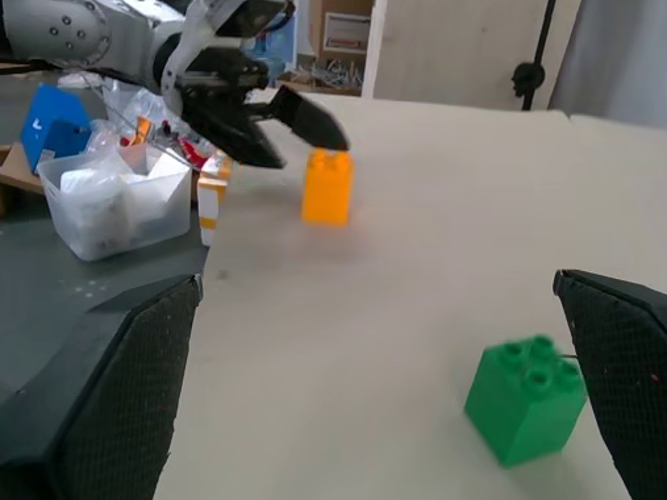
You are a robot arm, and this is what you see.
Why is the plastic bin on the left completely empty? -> It isn't empty; the bin has plastic bags and other odds and ends in it.
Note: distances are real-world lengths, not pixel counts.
Next, the distance between the spot at pixel (524, 375) and the spot at pixel (641, 357). -> roughly 5.5 inches
Do you think the spot at pixel (490, 495) or the spot at pixel (641, 357) is closer to the camera? -> the spot at pixel (641, 357)
Depth check: which is nearer the camera, the green cube at pixel (524, 399) or the spot at pixel (186, 324)? -> the spot at pixel (186, 324)
What's the as-the-crow-flies distance from the spot at pixel (253, 17) to the green cube at pixel (524, 399)? -> roughly 11.1 inches
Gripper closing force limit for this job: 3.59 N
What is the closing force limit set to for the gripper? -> 3.59 N
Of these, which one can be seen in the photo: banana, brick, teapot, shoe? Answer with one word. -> Brick
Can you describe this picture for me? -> Two toy bricks, one green and one orange, stand on a pale tabletop with a robot arm's gripper reaching over it and a bin of clutter off to the left.
